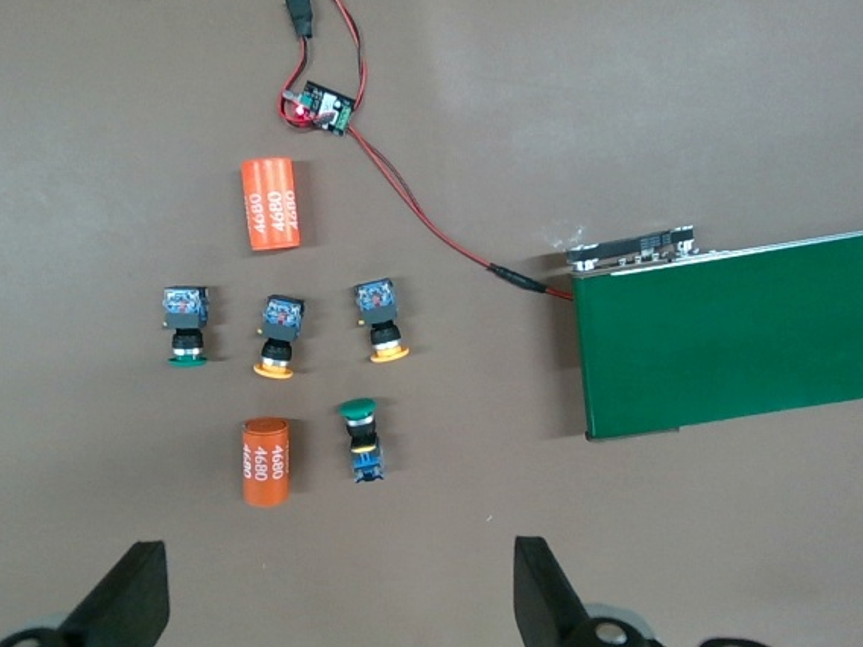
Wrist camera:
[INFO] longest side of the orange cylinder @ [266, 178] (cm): 8.0
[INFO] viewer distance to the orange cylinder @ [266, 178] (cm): 53.1
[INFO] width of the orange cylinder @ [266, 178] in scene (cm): 4.6
